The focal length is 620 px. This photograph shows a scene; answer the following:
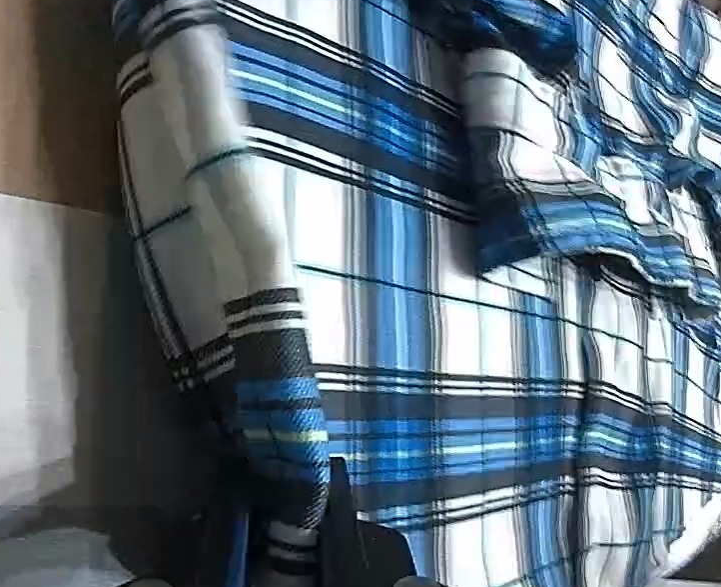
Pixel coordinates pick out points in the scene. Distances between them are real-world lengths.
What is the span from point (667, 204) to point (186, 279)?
0.323 meters

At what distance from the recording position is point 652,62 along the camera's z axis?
32.5cm

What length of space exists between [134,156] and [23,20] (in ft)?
0.162

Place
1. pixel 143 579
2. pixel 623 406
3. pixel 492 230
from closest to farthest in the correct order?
pixel 143 579 → pixel 492 230 → pixel 623 406

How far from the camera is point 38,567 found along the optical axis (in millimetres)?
104

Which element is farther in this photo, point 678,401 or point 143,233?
point 678,401

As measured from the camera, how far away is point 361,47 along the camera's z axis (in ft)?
0.569

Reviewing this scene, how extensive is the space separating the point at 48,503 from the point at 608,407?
23.0cm

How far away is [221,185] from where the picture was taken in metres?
0.103

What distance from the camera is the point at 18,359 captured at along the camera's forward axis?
109mm

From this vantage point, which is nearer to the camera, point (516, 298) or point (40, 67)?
point (40, 67)

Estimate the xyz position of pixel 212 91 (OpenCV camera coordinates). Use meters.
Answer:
(-0.026, -0.037, 0.105)

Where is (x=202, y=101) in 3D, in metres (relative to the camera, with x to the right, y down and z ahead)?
(-0.028, -0.035, 0.104)

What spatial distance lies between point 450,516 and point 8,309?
0.140 m

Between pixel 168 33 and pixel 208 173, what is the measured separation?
31mm

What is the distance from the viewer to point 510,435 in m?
0.207

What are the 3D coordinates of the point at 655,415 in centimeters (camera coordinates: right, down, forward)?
(15.9, 6.2, 29.7)

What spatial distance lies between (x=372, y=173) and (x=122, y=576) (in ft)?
0.404

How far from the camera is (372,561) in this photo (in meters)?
0.089

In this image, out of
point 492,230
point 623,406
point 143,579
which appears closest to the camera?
point 143,579

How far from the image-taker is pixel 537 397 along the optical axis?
22.0 cm

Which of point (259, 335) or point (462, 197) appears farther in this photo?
point (462, 197)

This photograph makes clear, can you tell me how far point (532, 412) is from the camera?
0.711ft
